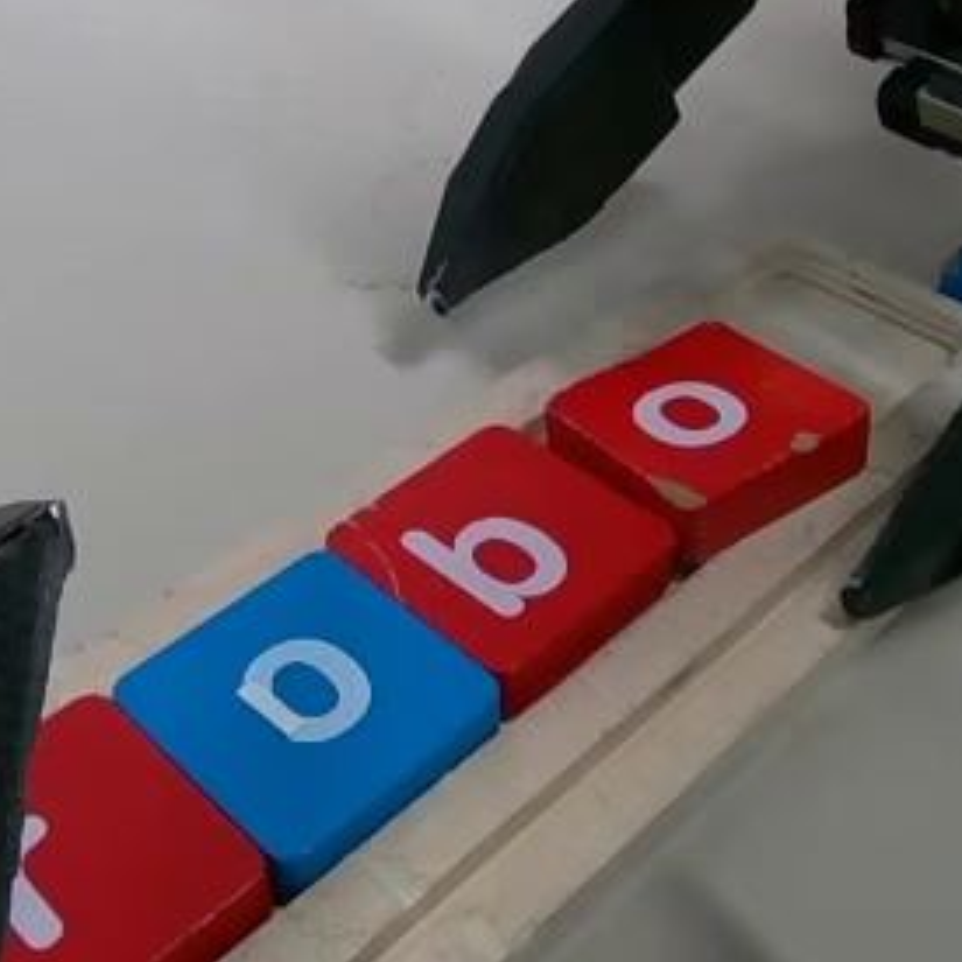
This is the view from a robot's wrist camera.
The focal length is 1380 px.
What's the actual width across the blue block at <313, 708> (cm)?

Approx. 3.0 centimeters.

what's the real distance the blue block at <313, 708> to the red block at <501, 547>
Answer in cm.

Approx. 3.1 centimeters.

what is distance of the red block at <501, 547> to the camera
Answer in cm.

Approx. 16.3 centimeters.

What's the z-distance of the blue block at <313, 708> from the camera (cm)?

Approx. 14.8 centimeters.

